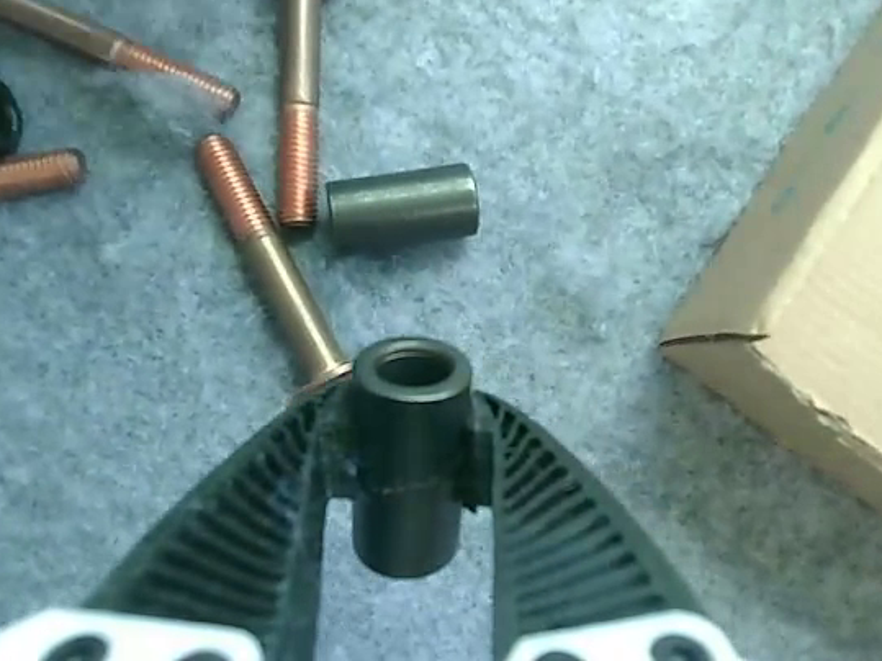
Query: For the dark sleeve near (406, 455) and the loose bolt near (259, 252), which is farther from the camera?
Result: the loose bolt
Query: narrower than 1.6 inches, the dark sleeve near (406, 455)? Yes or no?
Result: yes
